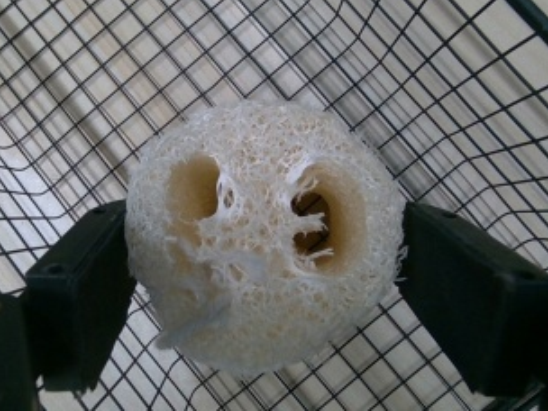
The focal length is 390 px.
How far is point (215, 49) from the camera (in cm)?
16.9
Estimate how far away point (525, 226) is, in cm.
15.5
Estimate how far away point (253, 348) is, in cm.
7.5
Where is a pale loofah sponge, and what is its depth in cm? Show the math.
Location: (267, 200)
Endpoints: (218, 108), (313, 354)
Size in pixels = sqrt((313 - 218)**2 + (354 - 108)**2) = 264 px
Physical size ~ 5.2 cm
Depth = focal length * physical size / size in pixels = 390 * 5.2 / 264 = 7.7 cm
